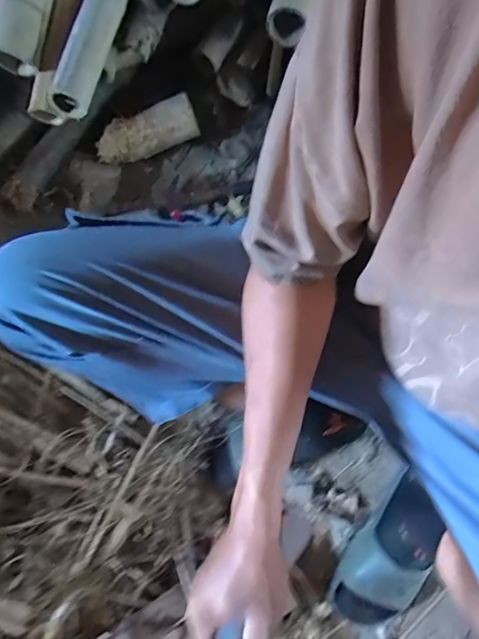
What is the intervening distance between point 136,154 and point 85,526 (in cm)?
64.9

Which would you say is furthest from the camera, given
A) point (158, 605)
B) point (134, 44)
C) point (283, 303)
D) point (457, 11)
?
point (134, 44)

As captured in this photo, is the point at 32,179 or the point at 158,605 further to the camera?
the point at 32,179

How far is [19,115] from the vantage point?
78.5cm

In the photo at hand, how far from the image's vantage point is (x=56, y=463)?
2.170 ft

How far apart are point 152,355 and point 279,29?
1.970ft

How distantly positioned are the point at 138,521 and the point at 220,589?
321mm

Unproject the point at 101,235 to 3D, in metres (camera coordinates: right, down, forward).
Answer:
(-0.144, -0.088, 0.446)

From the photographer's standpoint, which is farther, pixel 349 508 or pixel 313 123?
pixel 349 508

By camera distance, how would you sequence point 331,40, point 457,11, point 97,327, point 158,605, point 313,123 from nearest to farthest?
point 457,11, point 331,40, point 313,123, point 97,327, point 158,605

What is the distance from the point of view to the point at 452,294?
11.41 inches

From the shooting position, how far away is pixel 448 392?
36.3 centimetres

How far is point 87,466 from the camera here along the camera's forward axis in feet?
2.181

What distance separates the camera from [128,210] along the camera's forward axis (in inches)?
31.86

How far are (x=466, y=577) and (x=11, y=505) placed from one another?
2.081 ft

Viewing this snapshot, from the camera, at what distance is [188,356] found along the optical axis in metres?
0.457

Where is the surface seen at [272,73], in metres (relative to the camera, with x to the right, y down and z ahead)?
(0.061, -0.448, 0.772)

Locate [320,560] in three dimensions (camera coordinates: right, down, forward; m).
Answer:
(0.129, 0.383, 0.676)

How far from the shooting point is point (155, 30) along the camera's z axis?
75.7 cm

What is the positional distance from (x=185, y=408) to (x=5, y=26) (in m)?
0.571

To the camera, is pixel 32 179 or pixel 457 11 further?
pixel 32 179

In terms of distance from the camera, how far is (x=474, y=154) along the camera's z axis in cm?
20.8

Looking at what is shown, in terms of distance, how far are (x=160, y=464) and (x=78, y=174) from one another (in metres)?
0.567
